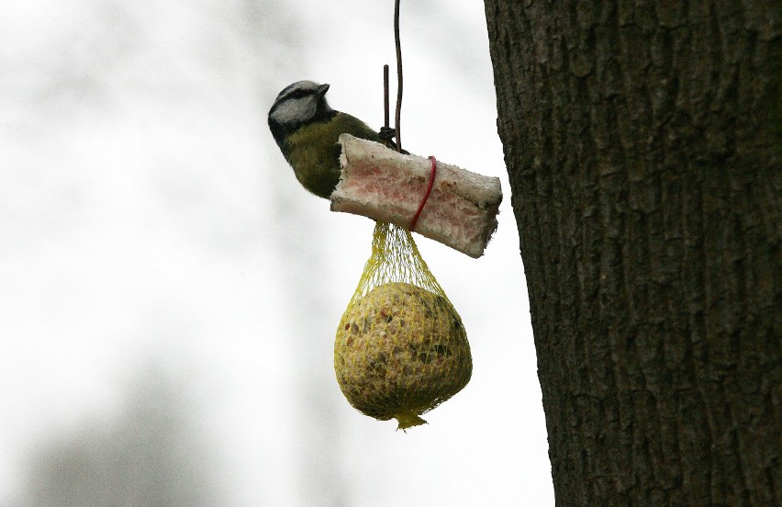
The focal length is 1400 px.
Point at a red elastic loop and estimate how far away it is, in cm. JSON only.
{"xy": [427, 193], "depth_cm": 62.6}
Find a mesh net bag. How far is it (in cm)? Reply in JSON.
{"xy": [400, 336], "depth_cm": 61.8}
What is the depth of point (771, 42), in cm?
46.2
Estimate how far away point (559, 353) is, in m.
0.51
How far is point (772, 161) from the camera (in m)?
0.46
